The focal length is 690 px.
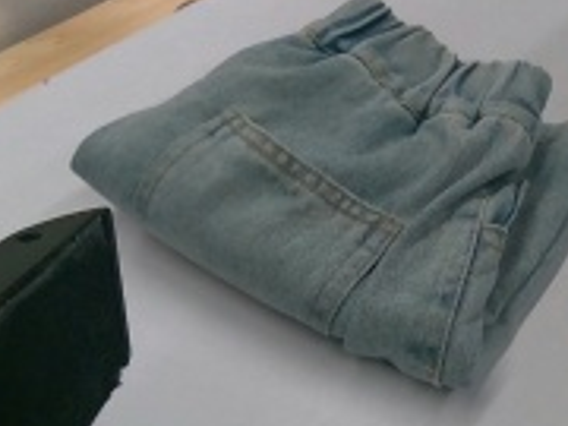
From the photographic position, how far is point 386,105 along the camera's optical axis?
0.302m

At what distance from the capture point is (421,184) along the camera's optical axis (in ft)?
0.886

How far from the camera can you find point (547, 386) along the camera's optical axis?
0.239m

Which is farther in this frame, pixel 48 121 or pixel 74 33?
pixel 74 33

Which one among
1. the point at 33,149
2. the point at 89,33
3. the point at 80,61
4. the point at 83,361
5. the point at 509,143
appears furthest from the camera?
the point at 89,33

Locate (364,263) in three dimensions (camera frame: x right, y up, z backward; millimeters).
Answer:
(30, -19, -250)

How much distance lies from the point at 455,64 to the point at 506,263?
108mm

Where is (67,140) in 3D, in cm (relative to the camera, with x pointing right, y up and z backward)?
(-11.6, 4.0, -39.9)

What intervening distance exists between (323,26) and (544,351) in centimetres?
18.5

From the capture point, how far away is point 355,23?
0.336 meters

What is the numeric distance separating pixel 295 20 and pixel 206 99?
19.4cm

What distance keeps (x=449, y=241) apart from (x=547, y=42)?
23.4 cm

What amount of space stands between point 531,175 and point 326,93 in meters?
0.098

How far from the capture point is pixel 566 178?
0.290 m

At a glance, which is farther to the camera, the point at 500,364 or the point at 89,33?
the point at 89,33

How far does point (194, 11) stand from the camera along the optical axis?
0.502m

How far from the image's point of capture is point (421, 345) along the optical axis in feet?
0.754

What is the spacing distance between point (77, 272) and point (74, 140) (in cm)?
33.1

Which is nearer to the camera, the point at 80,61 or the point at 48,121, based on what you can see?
the point at 48,121

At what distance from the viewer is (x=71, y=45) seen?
20.82 inches

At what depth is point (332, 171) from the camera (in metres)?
0.272

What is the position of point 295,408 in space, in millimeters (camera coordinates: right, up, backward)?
(5, -71, -250)

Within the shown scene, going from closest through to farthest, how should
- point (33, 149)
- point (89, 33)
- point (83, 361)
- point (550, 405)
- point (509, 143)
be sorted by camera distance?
point (83, 361) < point (550, 405) < point (509, 143) < point (33, 149) < point (89, 33)
